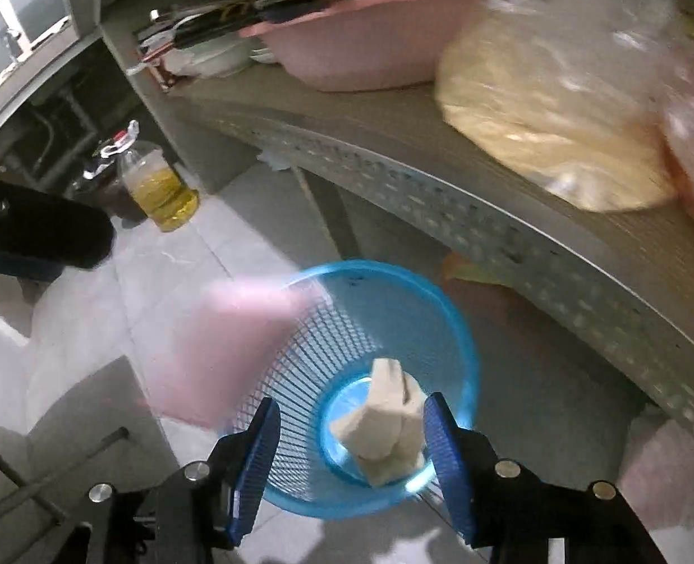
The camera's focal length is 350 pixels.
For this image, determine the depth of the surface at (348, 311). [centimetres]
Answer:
40.5
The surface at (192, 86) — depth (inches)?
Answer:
23.5
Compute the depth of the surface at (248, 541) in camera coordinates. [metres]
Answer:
0.391
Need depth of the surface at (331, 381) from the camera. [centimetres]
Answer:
47.4
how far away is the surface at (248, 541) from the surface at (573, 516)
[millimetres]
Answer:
515
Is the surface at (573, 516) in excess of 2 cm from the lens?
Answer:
Yes
